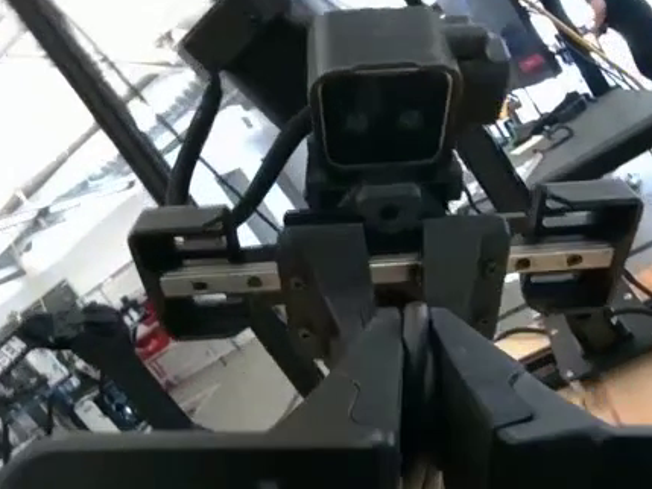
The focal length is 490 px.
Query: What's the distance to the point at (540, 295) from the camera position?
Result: 0.199 m.
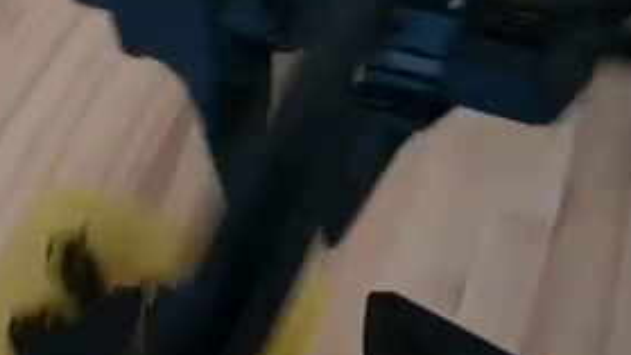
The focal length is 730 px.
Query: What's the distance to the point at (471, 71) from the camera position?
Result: 0.211 m.
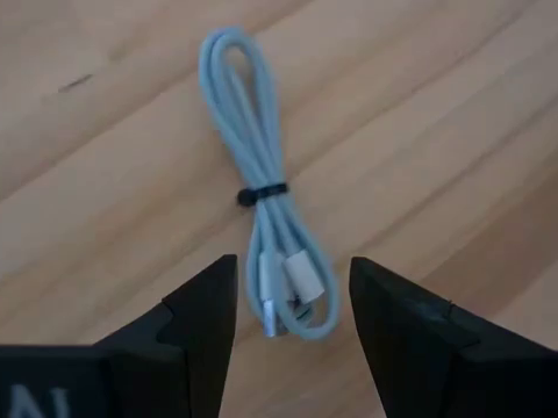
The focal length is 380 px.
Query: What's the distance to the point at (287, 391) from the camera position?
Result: 0.135 m.
